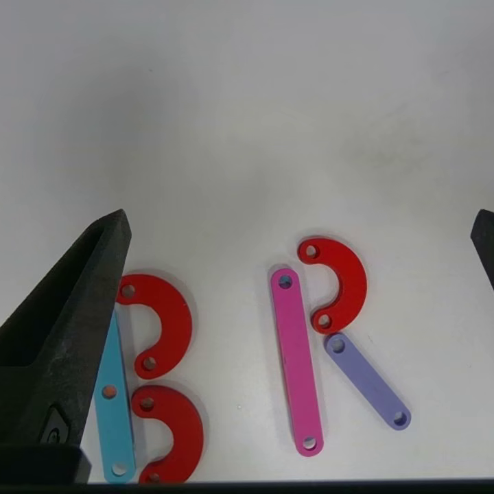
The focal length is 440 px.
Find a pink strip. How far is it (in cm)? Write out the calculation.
Position in the image: (291, 318)
Opposite edges: (283, 268), (311, 455)
Apparent span = √((311 − 283)² + (455 − 268)²) = 189 px
Physical span ≈ 13.2 cm
Distance = focal length × physical span ÷ apparent span = 440 × 13.2 ÷ 189 = 30.7 cm
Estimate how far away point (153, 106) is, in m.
0.31
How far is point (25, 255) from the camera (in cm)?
29.4
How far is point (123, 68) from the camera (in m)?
0.31
